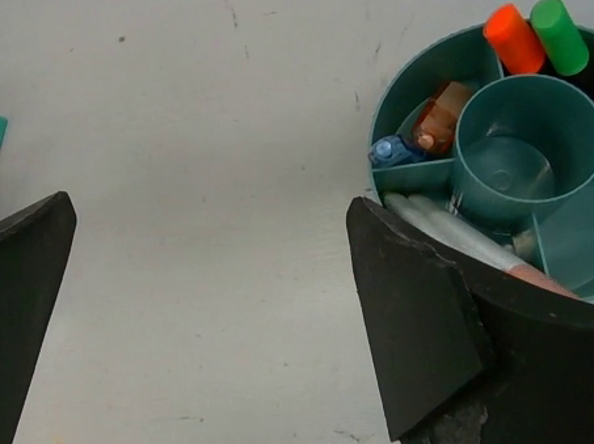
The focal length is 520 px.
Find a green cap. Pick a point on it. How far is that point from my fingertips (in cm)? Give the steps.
Where the fingertips would meet: pixel (209, 207), depth ~ 14.9 cm
Green cap: pixel (552, 24), depth ~ 24.5 cm
Forward = object depth - fingertip depth = 24.5 - 14.9 = 9.6 cm
Right of the fingertips ~ 16.1 cm
Down from the fingertips ~ -7.7 cm
Distance = sqrt(forward**2 + right**2 + down**2) = sqrt(9.6**2 + 16.1**2 + (-7.7)**2) = 20.3 cm
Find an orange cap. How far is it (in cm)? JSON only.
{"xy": [509, 32], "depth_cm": 25.4}
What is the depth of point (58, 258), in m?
0.14
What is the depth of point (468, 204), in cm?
27.4
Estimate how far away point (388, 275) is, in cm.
11.4
